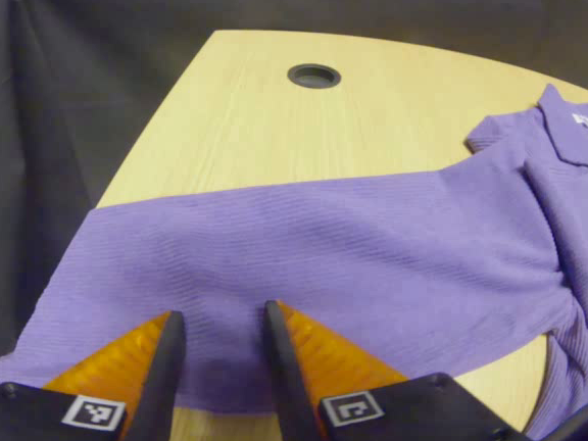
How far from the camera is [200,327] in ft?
0.466

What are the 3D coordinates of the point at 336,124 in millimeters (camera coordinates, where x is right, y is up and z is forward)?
(39, 92, 268)

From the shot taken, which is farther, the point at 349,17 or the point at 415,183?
the point at 349,17

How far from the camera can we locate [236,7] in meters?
0.391

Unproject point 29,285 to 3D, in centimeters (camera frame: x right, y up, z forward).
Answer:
(-55.9, -19.1, 53.1)

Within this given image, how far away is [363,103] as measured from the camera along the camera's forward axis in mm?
292

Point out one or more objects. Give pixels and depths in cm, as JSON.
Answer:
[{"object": "outstretched sleeve", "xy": [304, 258], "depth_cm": 17.1}]

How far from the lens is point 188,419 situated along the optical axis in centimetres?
11.9

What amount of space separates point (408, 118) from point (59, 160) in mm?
700

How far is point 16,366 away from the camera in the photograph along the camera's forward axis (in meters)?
0.095

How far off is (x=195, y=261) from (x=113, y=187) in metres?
0.100

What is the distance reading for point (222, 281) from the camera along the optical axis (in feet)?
0.517

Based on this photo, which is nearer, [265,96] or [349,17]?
[265,96]

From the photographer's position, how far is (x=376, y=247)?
0.175 meters

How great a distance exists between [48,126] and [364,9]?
66.8 cm

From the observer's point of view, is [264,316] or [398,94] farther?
[398,94]

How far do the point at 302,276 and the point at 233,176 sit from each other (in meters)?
0.098

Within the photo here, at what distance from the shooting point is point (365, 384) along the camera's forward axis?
9.0cm
